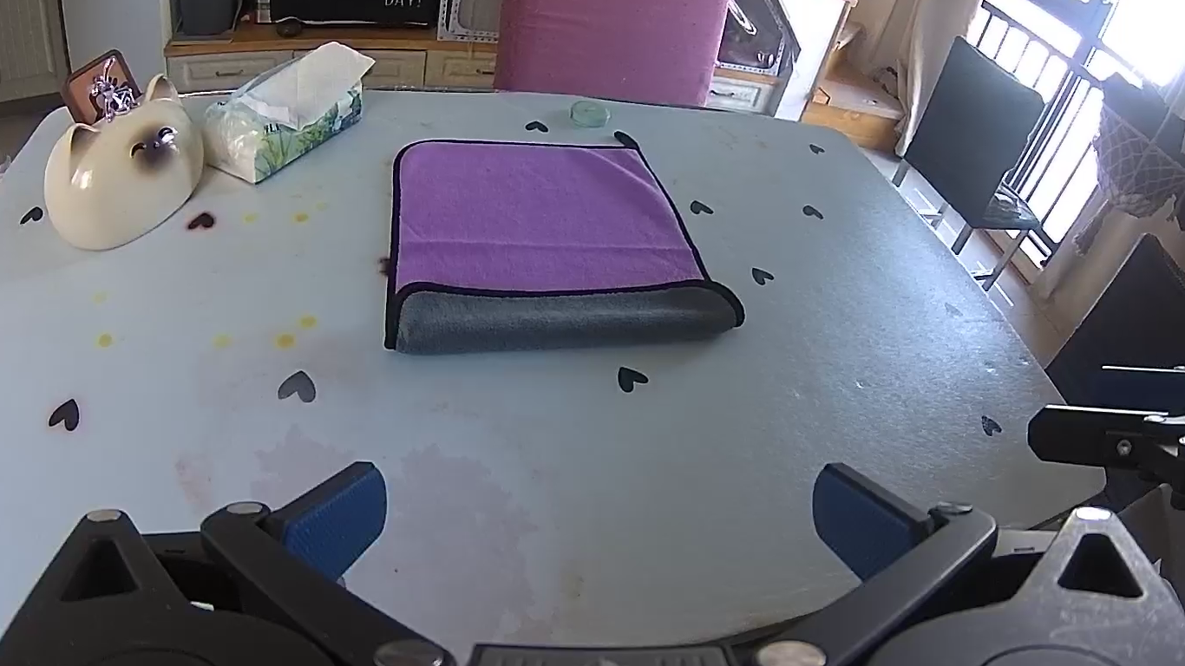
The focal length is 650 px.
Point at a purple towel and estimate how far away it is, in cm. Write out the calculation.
Pixel: (521, 246)
Endpoints: (393, 246), (693, 246)
Apparent span = 693 - 393 = 300 px
Actual span ≈ 29.4 cm
Distance = focal length · actual span / apparent span = 650 · 29.4 / 300 = 63.7 cm
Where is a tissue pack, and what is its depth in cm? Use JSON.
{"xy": [304, 101], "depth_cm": 60.8}
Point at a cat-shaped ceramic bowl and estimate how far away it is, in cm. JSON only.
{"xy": [116, 180], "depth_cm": 44.7}
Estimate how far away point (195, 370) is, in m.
0.419
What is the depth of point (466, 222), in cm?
60.4
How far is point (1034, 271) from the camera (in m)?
2.313
